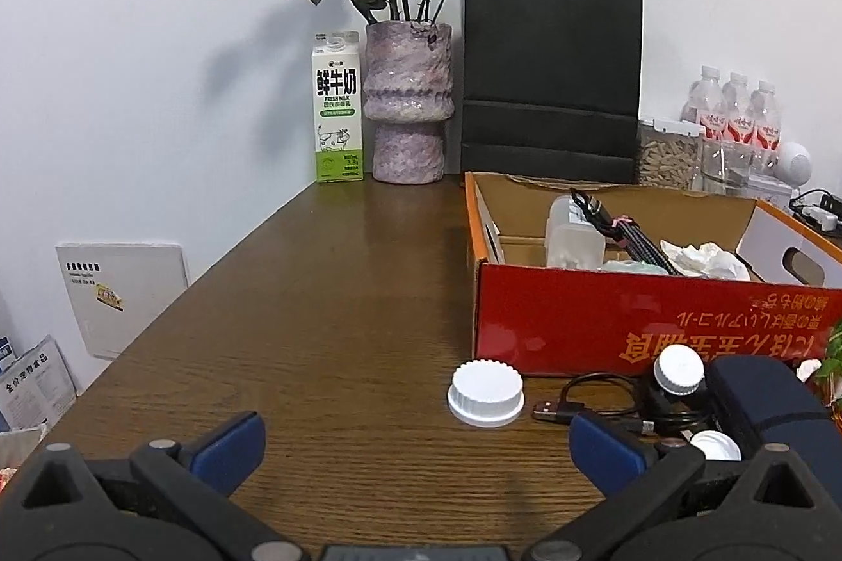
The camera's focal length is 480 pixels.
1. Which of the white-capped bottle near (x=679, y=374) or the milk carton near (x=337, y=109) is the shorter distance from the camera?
The white-capped bottle is nearer the lens.
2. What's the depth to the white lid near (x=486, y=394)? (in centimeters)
It's roughly 24.2 cm from the lens.
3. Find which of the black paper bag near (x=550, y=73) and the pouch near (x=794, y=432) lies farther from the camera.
Probably the black paper bag.
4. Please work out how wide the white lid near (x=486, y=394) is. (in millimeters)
Approximately 41 mm.
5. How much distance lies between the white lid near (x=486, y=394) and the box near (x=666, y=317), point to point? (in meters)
Straight line: 0.113 m.
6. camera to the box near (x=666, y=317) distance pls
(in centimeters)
Looks like 24.7 cm.
